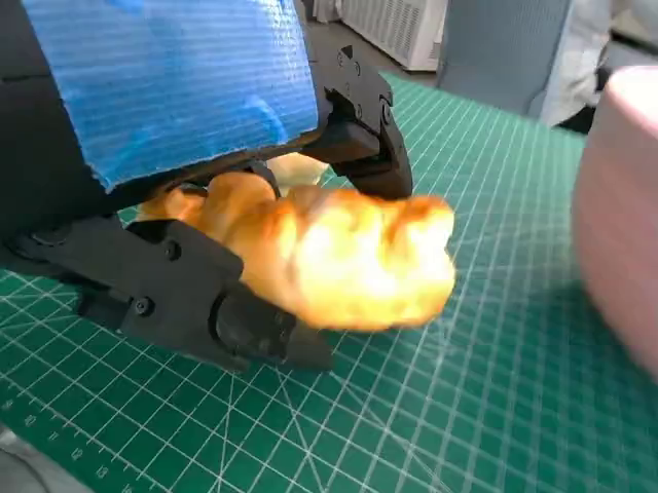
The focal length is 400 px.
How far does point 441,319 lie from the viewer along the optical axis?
179 mm

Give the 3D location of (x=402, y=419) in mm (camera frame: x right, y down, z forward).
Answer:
(26, 60, 141)

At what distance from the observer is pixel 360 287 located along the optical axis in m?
0.123

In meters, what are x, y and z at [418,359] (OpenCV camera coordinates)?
(0.036, 0.044, 0.161)

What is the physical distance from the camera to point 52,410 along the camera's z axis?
12.3 cm

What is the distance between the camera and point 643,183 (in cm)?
12.6

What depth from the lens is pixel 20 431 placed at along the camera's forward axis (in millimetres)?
117

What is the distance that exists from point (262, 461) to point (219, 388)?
0.029 metres

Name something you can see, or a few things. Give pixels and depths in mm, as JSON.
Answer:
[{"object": "bowl", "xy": [622, 216], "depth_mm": 135}, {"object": "bread", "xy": [339, 258], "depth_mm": 121}]

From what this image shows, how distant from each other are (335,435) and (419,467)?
0.094 ft

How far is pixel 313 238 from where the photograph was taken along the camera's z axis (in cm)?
11.8

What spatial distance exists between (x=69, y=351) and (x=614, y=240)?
0.638 ft

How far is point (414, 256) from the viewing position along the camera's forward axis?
12.8cm

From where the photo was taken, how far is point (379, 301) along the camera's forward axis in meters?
0.125

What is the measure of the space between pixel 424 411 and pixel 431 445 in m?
0.012
